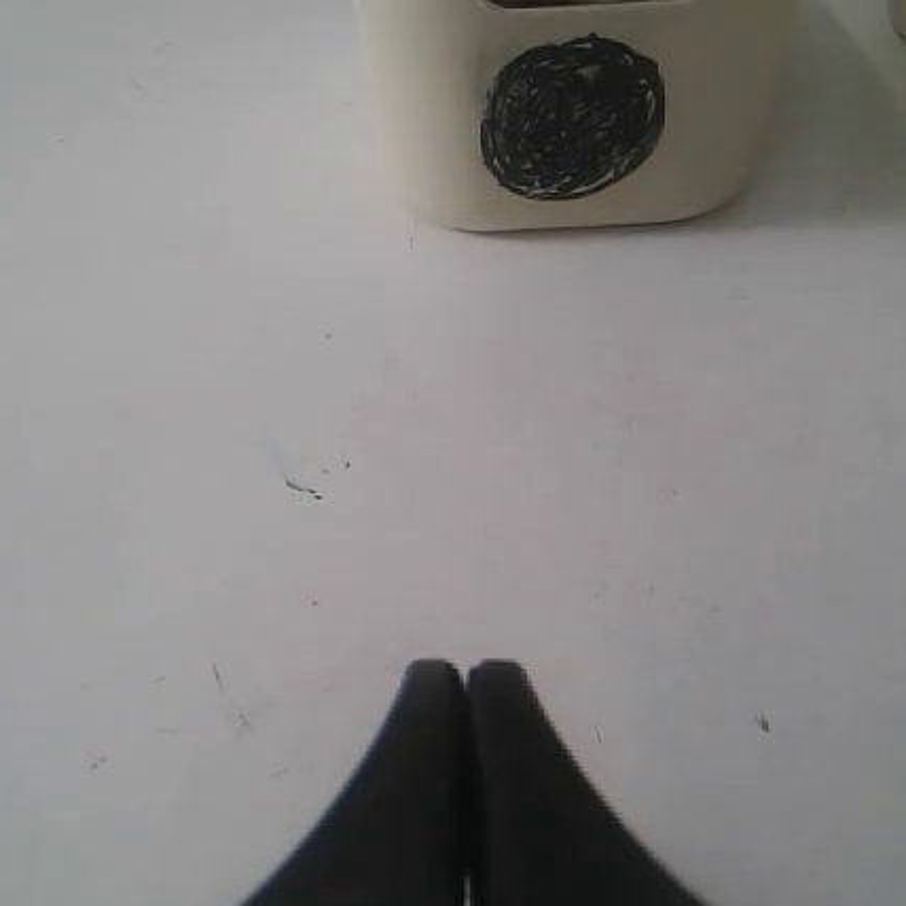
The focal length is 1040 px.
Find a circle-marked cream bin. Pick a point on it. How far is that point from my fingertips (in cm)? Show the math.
Where the fingertips would meet: at (464, 736), depth: about 12.0 cm
Circle-marked cream bin: at (583, 113), depth: about 38.2 cm
Forward = object depth - fingertip depth = 38.2 - 12.0 = 26.2 cm
Right of the fingertips: about 4.7 cm
Down from the fingertips: about -15.8 cm
Total distance = sqrt(forward^2 + right^2 + down^2) = sqrt(26.2^2 + 4.7^2 + (-15.8)^2) = 31.0 cm
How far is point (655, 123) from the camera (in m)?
0.389
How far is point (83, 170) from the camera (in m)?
0.483
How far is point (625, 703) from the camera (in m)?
0.262
